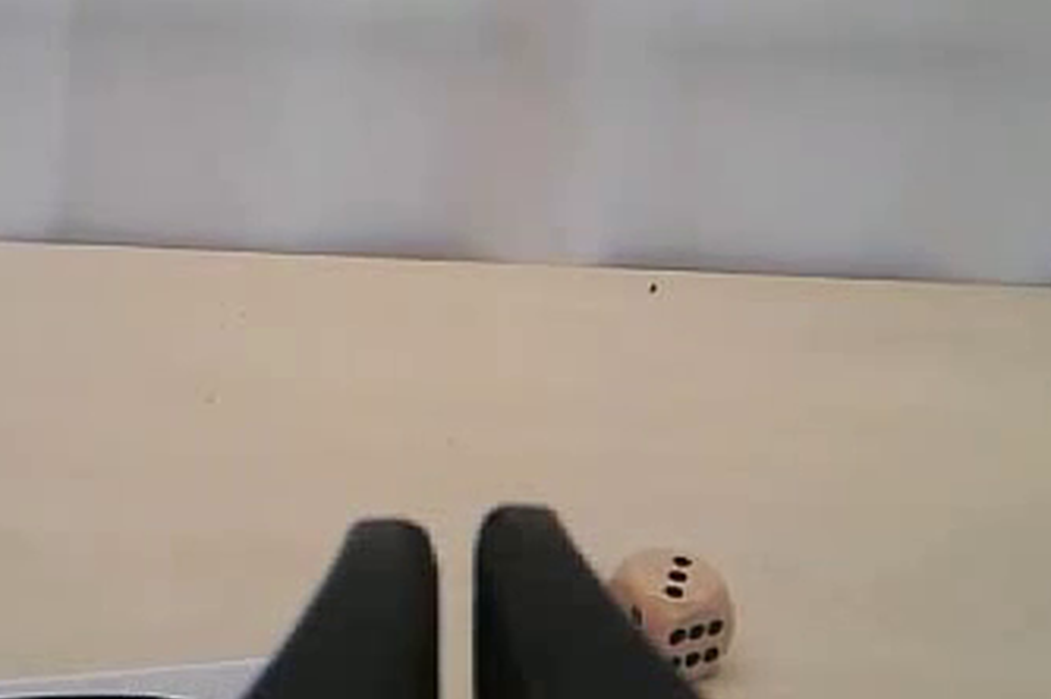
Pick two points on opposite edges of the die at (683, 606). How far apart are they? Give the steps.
Actual span ≈ 3.7 cm
Edges: (633, 557), (727, 650)
Apparent span = √((727 − 633)² + (650 − 557)²) = 132 px
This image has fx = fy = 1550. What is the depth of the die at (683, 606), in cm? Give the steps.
Depth = focal length × actual span ÷ apparent span = 1550 × 3.7 ÷ 132 = 43.4 cm
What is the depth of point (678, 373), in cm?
63.1
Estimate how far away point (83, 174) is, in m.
0.715
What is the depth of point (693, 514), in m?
0.537
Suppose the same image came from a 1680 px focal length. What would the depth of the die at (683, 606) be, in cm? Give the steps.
Depth = focal length × actual span ÷ apparent span = 1680 × 3.7 ÷ 132 = 47.1 cm
